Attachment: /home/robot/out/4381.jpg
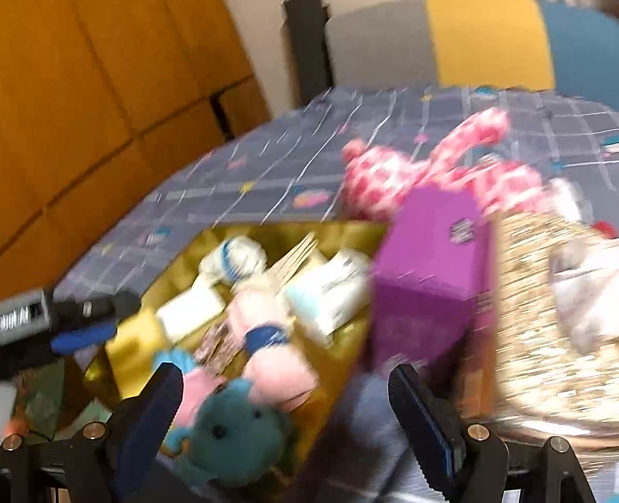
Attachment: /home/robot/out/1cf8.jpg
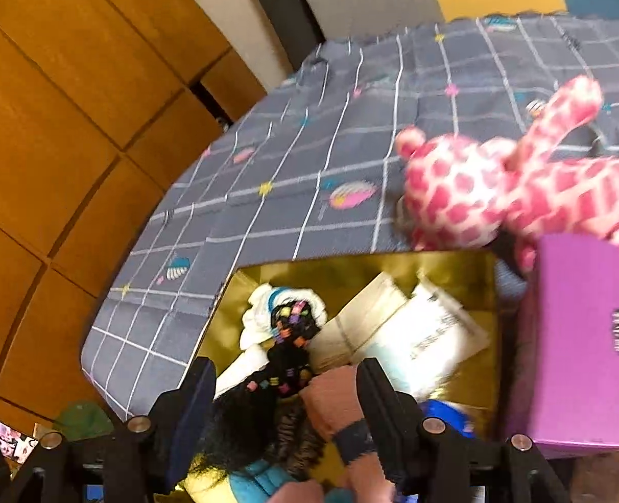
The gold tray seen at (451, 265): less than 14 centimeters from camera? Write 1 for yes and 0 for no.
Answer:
0
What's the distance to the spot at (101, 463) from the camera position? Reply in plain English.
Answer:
I'd estimate 5.2 centimeters.
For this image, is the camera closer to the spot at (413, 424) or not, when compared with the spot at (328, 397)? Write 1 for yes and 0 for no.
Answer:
1
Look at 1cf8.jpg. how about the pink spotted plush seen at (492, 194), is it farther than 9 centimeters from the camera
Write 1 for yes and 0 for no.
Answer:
1
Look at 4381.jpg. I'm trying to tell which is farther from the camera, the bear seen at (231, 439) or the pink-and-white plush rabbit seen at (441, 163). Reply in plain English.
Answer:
I think the pink-and-white plush rabbit.
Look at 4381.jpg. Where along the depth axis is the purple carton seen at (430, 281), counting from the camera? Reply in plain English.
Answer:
Roughly 15.3 centimeters.
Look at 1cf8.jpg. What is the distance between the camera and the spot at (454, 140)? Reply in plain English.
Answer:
The depth is 22.3 centimeters.
